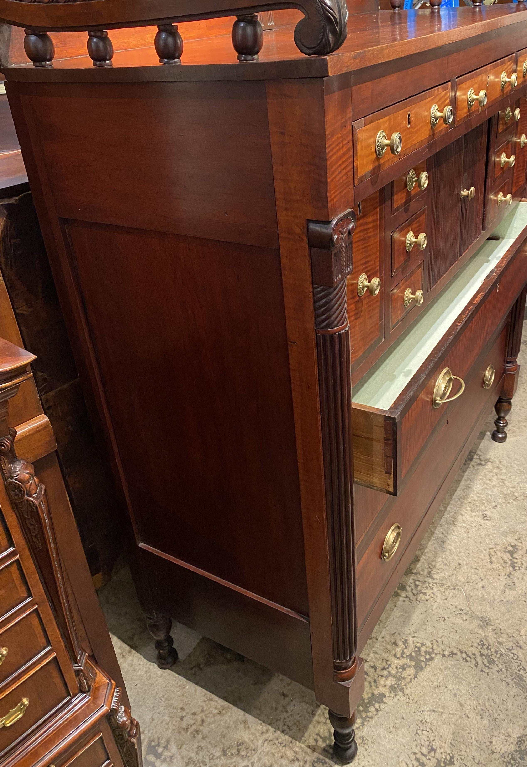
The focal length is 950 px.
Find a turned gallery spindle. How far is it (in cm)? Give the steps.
Location: (247, 37)
Opposite edges: (247, 15), (248, 60)
Span in pixels = sqrt((248 - 247)^2 + (60 - 15)^2) = 45 px
True span: about 6.5 cm
Distance from the camera = focal length * true span / span in pixels = 950 * 6.5 / 45 = 137.2 cm
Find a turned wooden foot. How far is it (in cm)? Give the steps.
Location: (162, 639)
Opposite edges: (155, 612), (169, 668)
Span in pixels = sqrt((169 - 155)^2 + (668 - 612)^2) = 58 px
True span: about 13.9 cm
Distance from the camera = focal length * true span / span in pixels = 950 * 13.9 / 58 = 227.7 cm
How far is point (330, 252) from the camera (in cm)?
146.0
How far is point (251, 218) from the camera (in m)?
1.50
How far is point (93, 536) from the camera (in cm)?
243.4
